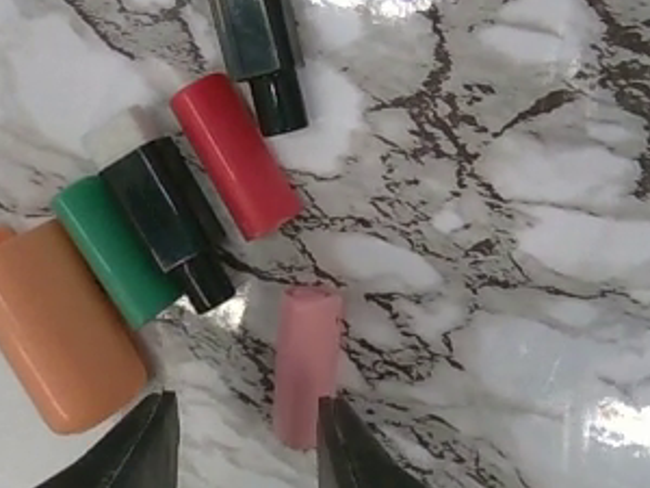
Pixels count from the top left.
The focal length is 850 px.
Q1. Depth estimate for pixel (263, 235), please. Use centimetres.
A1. 16.8

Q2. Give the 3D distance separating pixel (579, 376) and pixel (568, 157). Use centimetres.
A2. 4.2

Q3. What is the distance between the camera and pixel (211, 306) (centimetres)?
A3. 16.4

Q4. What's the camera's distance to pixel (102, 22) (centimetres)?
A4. 16.5

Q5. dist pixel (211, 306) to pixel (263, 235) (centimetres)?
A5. 1.8

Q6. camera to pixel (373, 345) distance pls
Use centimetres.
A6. 16.9

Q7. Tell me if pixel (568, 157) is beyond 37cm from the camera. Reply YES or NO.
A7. NO

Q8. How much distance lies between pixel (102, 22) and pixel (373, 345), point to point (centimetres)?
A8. 8.2

